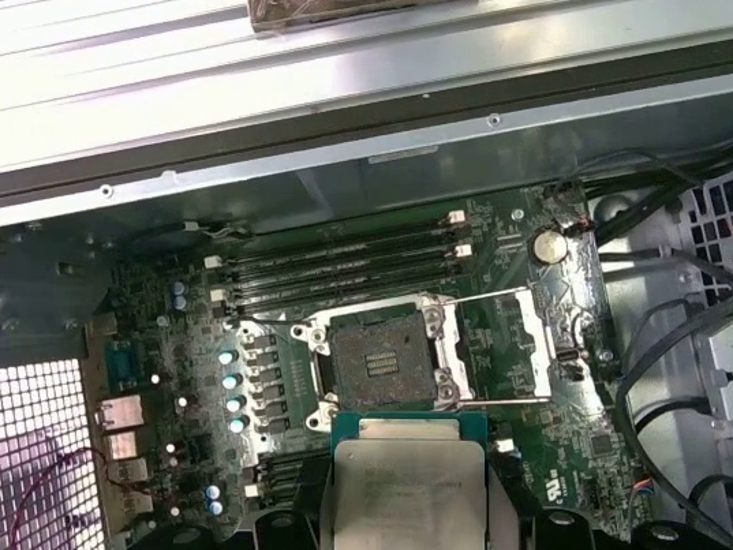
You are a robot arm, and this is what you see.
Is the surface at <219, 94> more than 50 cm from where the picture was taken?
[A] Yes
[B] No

[B]

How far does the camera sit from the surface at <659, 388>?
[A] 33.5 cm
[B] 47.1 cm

[A]

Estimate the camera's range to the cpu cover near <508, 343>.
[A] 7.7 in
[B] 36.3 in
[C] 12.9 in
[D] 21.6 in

[C]

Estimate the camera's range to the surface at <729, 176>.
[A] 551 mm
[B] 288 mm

[B]

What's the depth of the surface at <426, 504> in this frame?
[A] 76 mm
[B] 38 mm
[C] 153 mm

[C]

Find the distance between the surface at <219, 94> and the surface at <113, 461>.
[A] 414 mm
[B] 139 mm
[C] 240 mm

[C]

